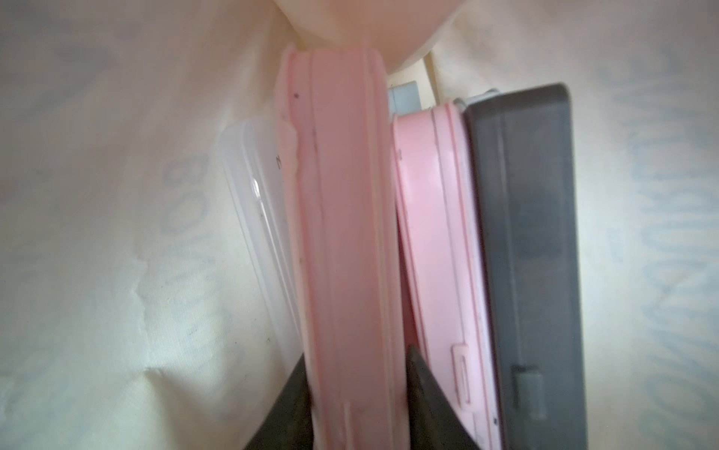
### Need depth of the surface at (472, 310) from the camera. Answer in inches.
3.2 inches.

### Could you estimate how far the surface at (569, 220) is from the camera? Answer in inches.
3.0 inches.

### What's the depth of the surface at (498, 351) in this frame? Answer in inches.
3.2 inches.

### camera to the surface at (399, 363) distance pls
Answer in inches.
2.8 inches.

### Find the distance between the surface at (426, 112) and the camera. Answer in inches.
3.3 inches.

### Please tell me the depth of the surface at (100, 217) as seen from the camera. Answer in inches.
4.2 inches.

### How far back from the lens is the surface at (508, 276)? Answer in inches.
3.1 inches.

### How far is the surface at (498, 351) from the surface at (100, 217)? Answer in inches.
6.4 inches.

